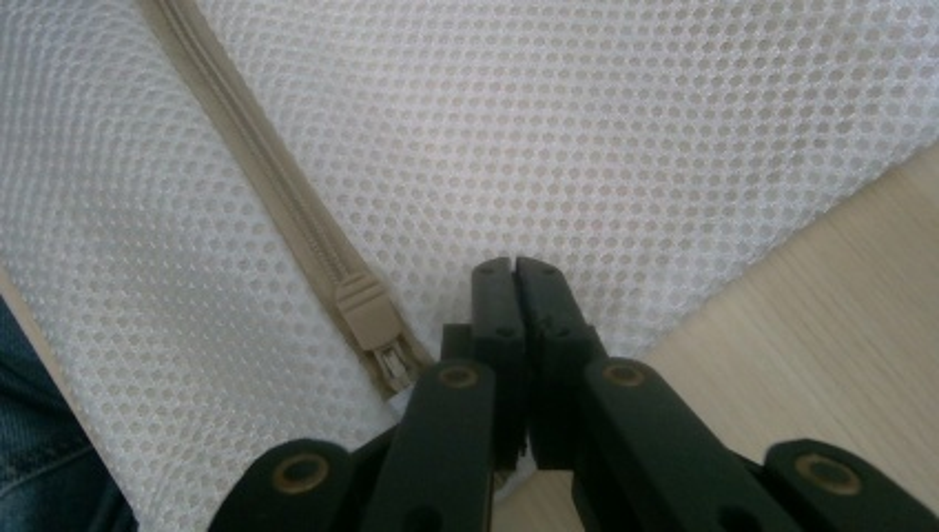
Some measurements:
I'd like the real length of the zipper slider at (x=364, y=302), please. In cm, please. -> I'd put the zipper slider at (x=364, y=302) at 2.5 centimeters.
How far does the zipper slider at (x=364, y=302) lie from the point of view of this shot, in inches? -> Somewhere near 3.8 inches.
